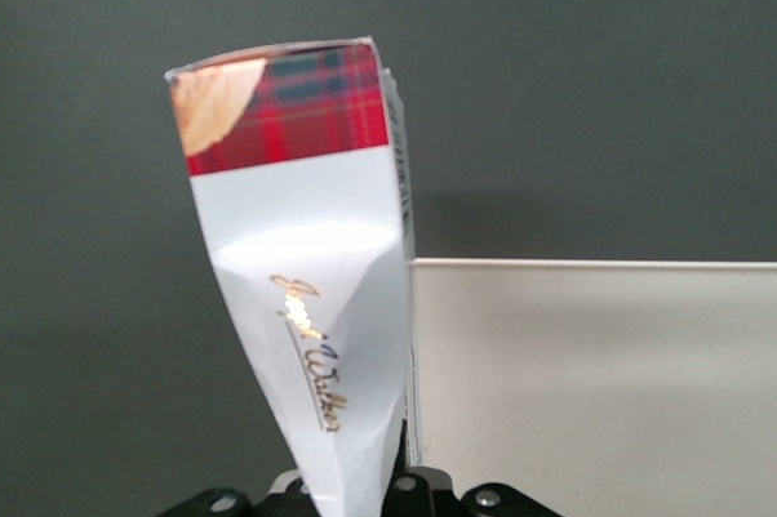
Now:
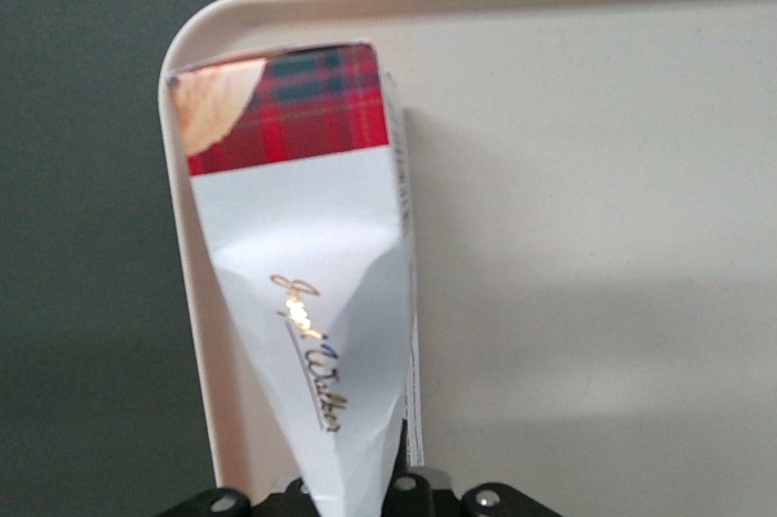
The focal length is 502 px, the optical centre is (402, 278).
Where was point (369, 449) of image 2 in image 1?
moved
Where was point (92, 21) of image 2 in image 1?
hidden
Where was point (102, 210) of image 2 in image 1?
hidden
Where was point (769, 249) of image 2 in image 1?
[652, 404]
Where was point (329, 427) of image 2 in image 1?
moved
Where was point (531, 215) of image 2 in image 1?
[523, 380]
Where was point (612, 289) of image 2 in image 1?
[565, 420]
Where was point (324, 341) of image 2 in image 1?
moved
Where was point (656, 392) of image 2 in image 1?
[588, 475]
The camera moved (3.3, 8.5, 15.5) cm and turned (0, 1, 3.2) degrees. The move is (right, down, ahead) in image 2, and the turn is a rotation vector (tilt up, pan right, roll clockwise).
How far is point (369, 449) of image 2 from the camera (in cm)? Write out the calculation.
In image 1: it moved, so can't triangulate
Depth by eye ≈ 9.4 cm
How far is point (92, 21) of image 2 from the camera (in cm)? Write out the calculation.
In image 1: hidden, so can't triangulate
Depth by eye ≈ 16.6 cm
